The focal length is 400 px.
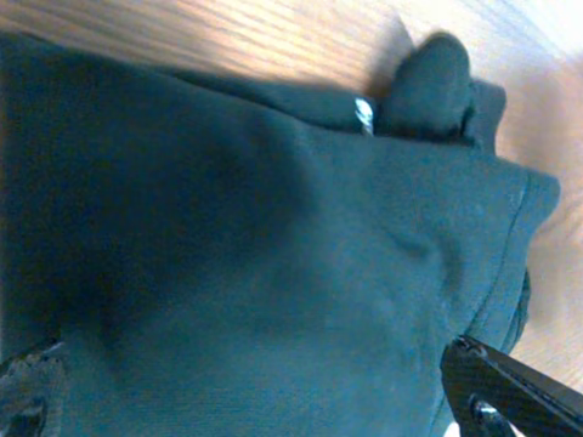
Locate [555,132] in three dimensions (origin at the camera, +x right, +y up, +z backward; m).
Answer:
(0.271, 0.088, -0.428)

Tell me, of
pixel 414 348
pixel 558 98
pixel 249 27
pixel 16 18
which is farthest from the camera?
pixel 558 98

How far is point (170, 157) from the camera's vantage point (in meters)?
0.15

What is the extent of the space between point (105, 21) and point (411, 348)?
0.23 metres

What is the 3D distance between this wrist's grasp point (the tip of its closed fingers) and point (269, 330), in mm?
80

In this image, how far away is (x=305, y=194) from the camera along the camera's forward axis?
0.18 metres

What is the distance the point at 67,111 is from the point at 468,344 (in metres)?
0.14

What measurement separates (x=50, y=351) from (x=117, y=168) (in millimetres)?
76

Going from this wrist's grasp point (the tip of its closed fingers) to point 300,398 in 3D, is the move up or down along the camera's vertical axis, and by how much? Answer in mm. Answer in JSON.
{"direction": "down", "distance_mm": 52}

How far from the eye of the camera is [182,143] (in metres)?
0.15

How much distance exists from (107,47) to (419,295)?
0.20m

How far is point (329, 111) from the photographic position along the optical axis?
0.668ft

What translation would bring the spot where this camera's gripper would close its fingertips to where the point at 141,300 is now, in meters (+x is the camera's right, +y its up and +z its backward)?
(-0.047, 0.003, -0.049)

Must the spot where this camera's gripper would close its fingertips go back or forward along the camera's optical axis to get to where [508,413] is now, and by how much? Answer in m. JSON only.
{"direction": "back", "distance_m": 0.018}

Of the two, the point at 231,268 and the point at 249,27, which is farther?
the point at 249,27

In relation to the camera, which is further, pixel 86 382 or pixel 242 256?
pixel 242 256

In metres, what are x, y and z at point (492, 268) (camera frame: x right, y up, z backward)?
(0.135, -0.034, -0.279)

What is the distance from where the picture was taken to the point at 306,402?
191mm

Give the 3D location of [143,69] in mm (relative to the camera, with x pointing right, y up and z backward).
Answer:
(-57, 58, -148)

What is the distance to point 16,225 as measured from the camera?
0.13 m

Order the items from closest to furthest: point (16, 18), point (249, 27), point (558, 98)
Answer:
1. point (16, 18)
2. point (249, 27)
3. point (558, 98)

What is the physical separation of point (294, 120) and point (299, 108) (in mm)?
14

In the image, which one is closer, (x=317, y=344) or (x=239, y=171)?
(x=239, y=171)

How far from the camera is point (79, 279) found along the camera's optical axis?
135mm

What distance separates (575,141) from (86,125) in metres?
0.51

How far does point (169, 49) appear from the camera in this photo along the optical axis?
0.538 ft

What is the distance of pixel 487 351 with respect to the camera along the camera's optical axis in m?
0.09
